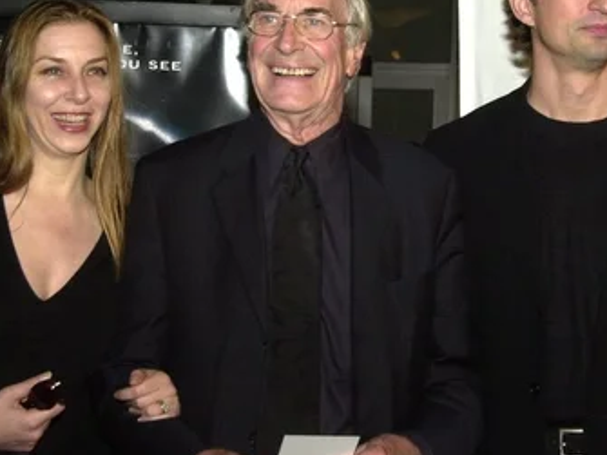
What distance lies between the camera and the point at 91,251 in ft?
9.49

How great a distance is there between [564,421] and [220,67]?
1888mm

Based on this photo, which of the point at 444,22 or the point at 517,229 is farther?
the point at 444,22

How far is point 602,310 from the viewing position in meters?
2.80

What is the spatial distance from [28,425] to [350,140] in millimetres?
904

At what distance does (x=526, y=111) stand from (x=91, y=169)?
1.06m

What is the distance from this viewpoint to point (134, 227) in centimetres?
270

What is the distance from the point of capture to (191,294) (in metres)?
2.63

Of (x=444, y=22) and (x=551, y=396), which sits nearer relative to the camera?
(x=551, y=396)

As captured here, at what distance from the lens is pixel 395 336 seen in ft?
8.62

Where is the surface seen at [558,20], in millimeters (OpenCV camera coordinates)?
(596, -482, 2967)

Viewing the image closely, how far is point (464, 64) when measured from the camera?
3828mm

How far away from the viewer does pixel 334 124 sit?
9.05 feet

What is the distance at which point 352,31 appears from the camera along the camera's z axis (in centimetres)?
274

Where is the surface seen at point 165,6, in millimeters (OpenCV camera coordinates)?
(-450, -723, 4147)

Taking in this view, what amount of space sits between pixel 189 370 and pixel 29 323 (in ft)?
1.28

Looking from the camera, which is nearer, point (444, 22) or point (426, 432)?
point (426, 432)

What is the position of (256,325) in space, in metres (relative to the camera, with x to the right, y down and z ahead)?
(-0.09, 0.20, 2.56)

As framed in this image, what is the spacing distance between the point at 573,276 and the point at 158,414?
39.2 inches

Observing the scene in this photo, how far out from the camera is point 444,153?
3101 mm

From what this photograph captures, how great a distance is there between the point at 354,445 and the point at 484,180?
2.74 ft
